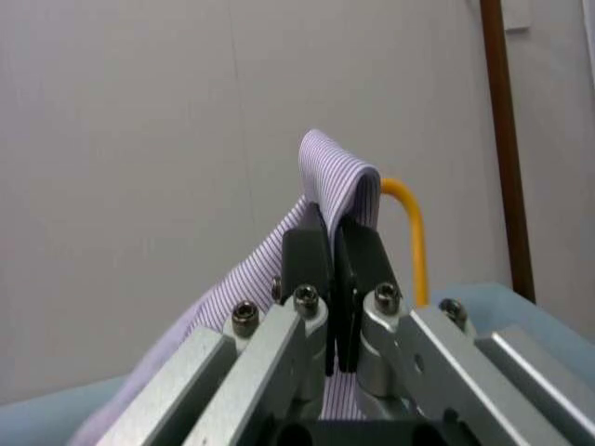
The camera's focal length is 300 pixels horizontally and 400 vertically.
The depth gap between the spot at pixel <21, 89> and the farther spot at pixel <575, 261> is ten inches.
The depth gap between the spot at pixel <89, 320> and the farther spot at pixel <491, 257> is nine inches.
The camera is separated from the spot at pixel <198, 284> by twenty-eight inches.
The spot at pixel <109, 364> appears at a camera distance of twenty-six inches.
